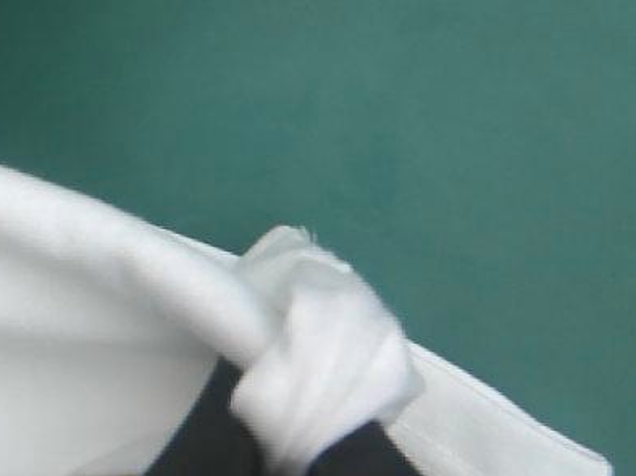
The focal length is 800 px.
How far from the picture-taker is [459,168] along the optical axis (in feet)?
0.659

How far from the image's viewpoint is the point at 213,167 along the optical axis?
0.651 ft

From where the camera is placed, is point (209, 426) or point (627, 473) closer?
point (209, 426)

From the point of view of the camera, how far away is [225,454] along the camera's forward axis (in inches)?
3.46

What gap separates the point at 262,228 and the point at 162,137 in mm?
34

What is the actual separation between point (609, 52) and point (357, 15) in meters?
0.063

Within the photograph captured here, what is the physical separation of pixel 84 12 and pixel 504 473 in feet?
0.505

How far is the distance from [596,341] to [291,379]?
0.118 meters

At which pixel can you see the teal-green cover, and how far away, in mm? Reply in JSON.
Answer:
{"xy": [477, 39], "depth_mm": 203}

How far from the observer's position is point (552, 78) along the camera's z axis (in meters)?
0.203

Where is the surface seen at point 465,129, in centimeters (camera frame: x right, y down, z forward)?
(3.7, -2.7, 20.1)

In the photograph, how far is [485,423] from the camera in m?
0.197

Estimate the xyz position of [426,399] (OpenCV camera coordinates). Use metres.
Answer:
(0.026, 0.039, 0.197)

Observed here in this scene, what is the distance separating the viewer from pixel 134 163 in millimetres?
198

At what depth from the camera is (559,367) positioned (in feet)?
0.653

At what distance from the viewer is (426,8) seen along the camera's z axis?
0.203 metres

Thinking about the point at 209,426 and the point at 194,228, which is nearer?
the point at 209,426
